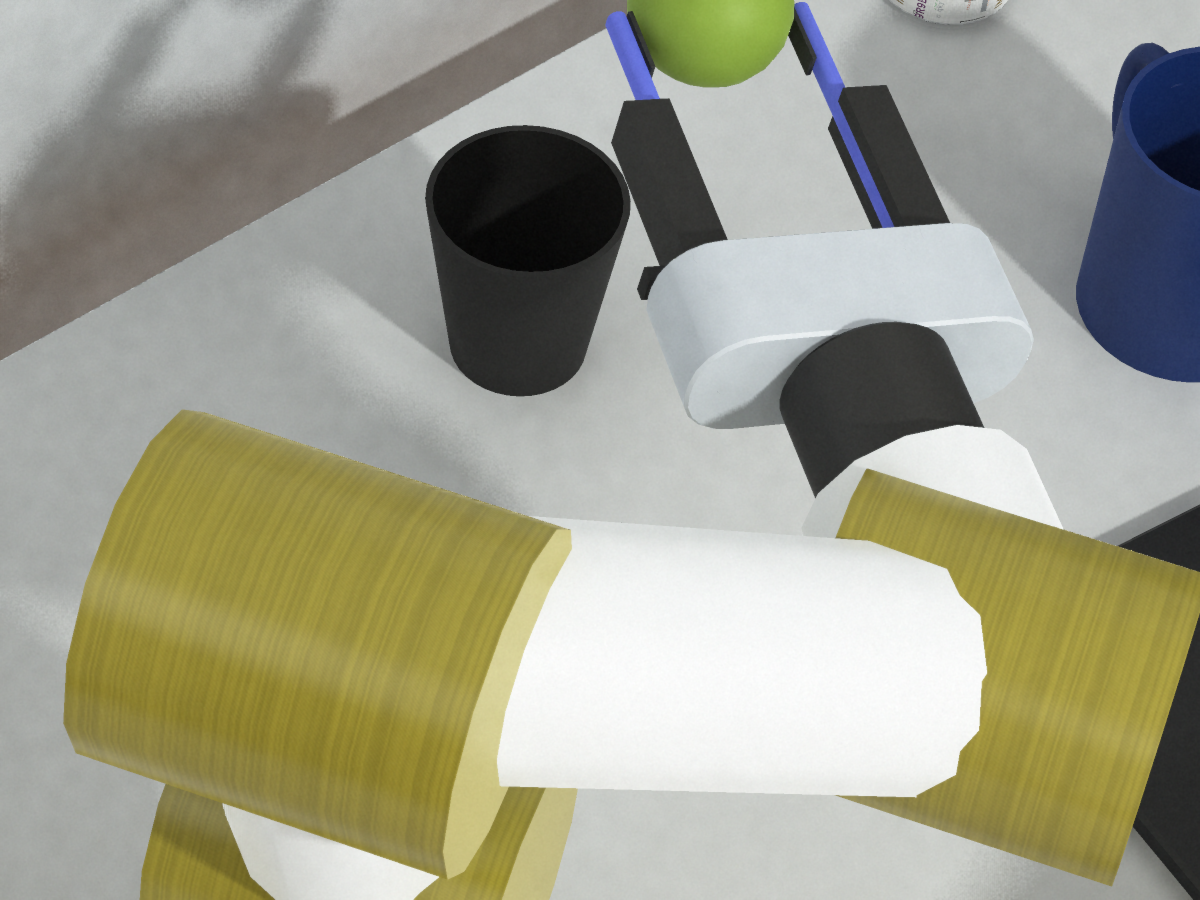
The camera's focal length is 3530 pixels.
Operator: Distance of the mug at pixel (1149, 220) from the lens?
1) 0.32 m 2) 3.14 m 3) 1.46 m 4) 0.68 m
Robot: 3) 1.46 m
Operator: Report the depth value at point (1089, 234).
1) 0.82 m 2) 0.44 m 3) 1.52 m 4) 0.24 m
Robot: 3) 1.52 m
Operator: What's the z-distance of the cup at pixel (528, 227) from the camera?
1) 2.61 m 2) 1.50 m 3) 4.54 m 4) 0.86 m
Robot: 2) 1.50 m
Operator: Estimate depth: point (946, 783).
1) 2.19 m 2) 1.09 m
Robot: 2) 1.09 m
